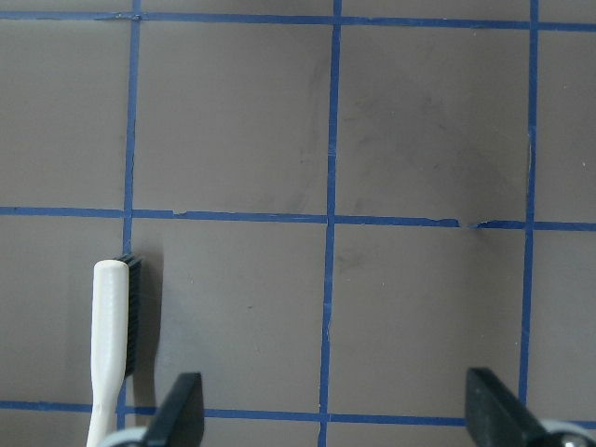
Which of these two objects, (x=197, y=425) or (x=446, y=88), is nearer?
(x=197, y=425)

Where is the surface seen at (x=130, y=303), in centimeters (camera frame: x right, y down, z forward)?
(-19.9, 9.5, 49.5)

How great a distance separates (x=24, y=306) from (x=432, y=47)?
583 millimetres

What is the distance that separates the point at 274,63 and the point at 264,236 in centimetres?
20.6

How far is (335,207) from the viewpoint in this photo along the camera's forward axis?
51.5 cm

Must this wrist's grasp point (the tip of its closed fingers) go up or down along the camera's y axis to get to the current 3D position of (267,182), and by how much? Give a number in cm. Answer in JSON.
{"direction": "up", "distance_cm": 10.5}

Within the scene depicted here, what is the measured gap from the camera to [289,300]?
51.6 cm

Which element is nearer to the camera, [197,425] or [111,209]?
[197,425]

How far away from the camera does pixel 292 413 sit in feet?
1.695

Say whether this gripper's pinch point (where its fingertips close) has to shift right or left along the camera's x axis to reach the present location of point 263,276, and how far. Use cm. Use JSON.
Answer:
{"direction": "left", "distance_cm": 5.9}

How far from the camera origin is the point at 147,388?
0.520 metres

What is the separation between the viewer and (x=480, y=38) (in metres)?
0.511

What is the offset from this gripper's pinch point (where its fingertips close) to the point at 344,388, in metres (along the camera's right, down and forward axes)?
(0.038, 0.142, 0.356)

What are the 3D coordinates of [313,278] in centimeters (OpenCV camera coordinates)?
(1.2, 7.0, 51.6)

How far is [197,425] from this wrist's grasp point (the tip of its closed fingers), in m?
0.050

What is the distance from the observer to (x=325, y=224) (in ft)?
1.690

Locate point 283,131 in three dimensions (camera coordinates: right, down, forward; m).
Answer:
(-0.024, -0.106, 0.515)

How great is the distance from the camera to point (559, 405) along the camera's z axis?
0.512 metres

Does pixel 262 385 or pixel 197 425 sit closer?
pixel 197 425

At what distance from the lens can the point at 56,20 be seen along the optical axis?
51.7 centimetres

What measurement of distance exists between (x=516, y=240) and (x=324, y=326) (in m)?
0.250

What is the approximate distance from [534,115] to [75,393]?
2.114 feet

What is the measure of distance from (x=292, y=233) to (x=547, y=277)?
1.008 ft

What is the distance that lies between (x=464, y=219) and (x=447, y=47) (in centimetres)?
20.5

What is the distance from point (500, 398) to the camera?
124 mm
